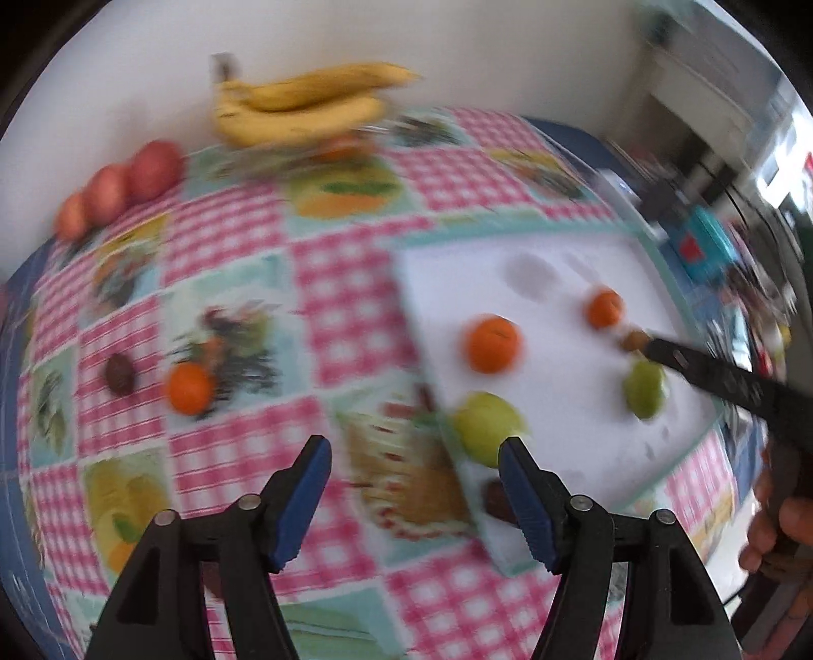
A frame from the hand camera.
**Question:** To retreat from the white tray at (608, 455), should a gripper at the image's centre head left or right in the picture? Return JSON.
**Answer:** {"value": "left"}

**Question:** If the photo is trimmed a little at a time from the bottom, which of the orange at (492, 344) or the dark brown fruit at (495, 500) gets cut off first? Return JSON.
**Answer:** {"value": "the dark brown fruit"}

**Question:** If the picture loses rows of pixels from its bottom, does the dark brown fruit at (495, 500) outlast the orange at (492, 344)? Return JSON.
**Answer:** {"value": "no"}

